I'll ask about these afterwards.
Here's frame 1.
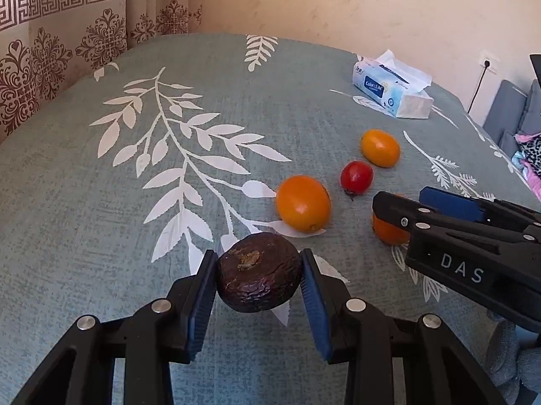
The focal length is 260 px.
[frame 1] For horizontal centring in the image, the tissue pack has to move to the left.
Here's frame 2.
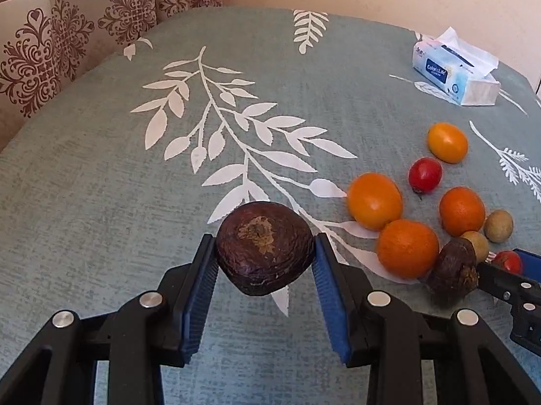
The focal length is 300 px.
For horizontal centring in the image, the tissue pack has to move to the left.
